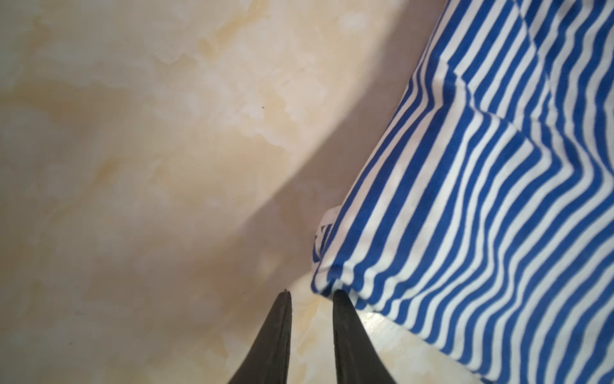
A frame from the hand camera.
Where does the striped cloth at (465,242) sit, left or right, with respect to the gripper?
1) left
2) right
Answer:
2
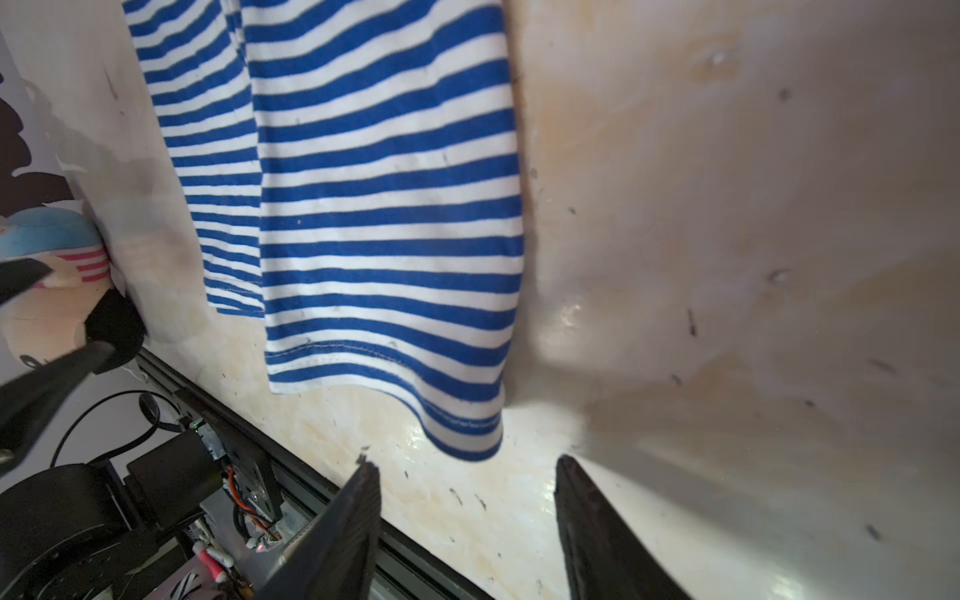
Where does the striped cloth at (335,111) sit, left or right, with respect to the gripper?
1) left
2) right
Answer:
1
